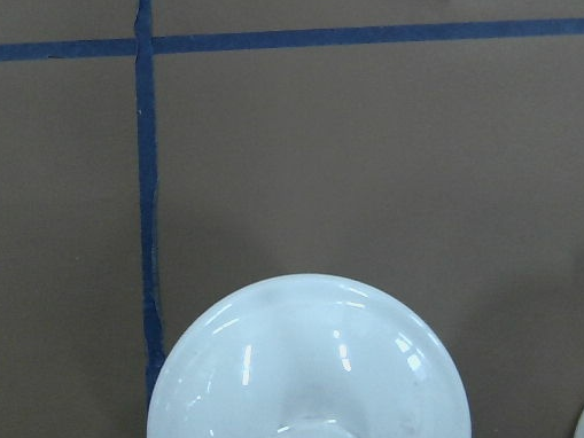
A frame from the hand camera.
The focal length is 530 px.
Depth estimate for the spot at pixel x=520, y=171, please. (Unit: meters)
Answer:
I'd estimate 0.28 meters.
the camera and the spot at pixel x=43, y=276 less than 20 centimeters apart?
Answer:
no
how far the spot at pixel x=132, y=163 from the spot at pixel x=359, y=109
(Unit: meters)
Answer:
Roughly 0.12 meters in a straight line.
